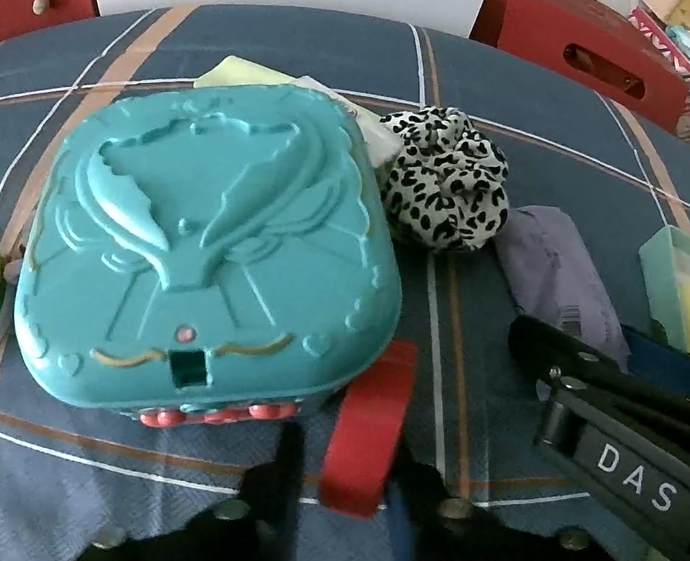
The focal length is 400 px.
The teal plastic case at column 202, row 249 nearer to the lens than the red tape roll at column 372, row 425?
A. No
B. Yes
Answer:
B.
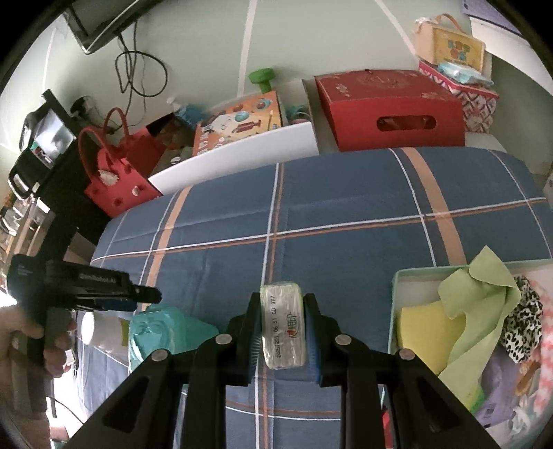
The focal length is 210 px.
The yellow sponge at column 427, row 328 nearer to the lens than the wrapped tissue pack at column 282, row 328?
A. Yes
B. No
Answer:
B.
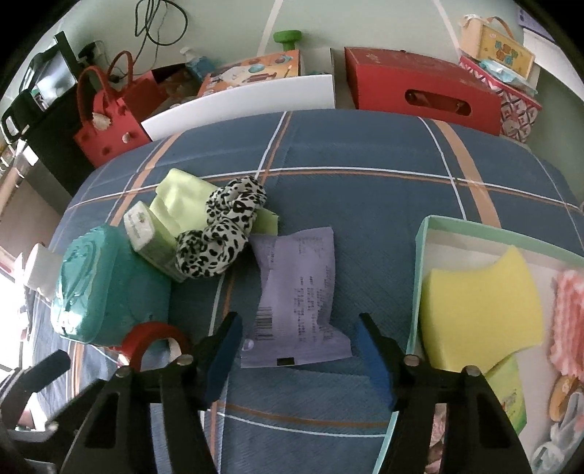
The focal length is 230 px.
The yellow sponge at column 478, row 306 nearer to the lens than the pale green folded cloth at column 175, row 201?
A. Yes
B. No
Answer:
A.
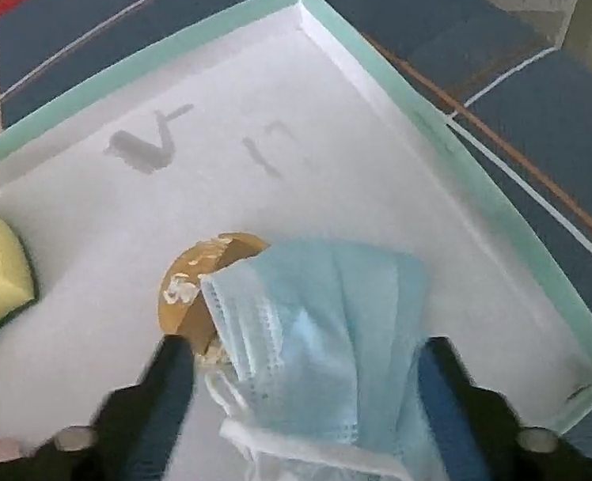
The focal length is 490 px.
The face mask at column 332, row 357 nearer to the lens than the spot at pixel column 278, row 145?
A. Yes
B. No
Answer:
A.
